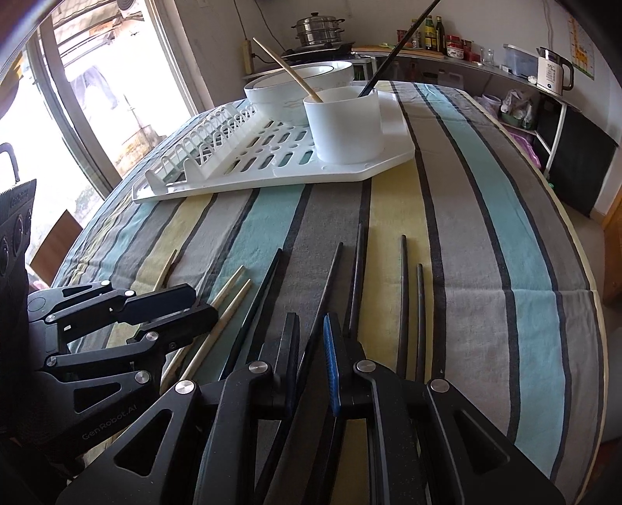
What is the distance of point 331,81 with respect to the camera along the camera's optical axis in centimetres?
22.2

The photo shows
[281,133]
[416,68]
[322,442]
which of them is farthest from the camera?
[416,68]

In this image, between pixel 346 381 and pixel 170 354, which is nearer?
pixel 346 381

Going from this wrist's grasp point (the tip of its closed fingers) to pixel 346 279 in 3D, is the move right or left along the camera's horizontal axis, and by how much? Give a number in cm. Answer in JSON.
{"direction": "right", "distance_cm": 2.2}

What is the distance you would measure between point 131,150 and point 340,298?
4017 mm

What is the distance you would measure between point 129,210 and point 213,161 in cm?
17.0

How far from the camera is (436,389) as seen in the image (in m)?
0.063

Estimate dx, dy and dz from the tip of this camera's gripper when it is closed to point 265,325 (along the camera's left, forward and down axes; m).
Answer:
(0.027, 0.010, 0.003)

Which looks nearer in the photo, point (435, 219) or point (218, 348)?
point (218, 348)

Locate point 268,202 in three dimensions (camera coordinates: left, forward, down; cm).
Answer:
(3.6, 20.7, -5.2)

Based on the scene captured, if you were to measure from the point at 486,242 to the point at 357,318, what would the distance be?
112 millimetres

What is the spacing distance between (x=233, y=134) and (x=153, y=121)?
3.287m

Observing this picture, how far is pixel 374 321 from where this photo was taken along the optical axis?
12.8cm

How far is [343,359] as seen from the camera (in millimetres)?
85

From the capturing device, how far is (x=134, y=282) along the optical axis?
0.614ft

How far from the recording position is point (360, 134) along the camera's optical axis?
0.177 meters

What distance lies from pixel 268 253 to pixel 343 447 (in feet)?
0.442

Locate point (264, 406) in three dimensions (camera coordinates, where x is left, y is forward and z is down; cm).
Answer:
(1.4, 6.4, 4.6)

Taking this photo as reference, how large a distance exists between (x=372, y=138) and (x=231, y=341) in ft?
0.629

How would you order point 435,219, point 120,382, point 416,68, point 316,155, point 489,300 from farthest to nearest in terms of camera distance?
point 416,68, point 316,155, point 435,219, point 489,300, point 120,382

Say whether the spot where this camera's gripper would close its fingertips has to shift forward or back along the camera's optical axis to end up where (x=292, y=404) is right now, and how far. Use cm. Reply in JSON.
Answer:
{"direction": "back", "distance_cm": 5.9}

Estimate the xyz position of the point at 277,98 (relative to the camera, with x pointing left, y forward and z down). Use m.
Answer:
(0.037, 0.235, -0.193)

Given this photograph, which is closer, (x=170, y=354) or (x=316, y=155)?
(x=170, y=354)

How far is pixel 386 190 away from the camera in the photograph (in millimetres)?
189

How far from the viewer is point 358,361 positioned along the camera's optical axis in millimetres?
87

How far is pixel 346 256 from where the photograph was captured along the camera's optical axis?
6.22 inches

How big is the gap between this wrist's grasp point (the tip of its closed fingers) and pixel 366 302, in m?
0.035
